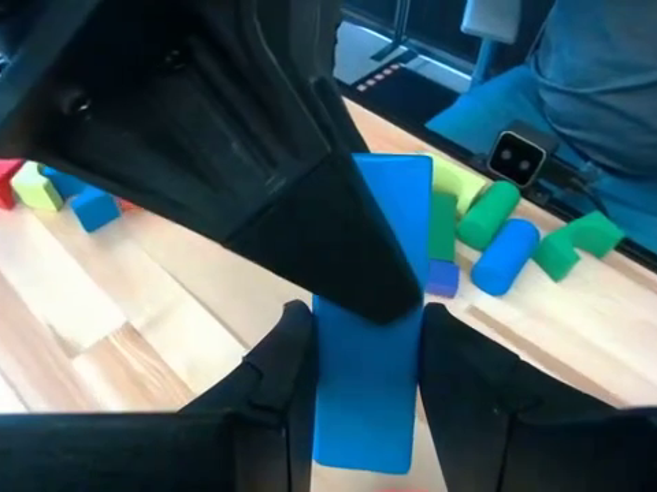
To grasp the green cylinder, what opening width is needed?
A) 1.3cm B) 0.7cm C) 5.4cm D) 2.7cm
D
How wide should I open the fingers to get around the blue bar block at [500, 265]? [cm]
2.8cm
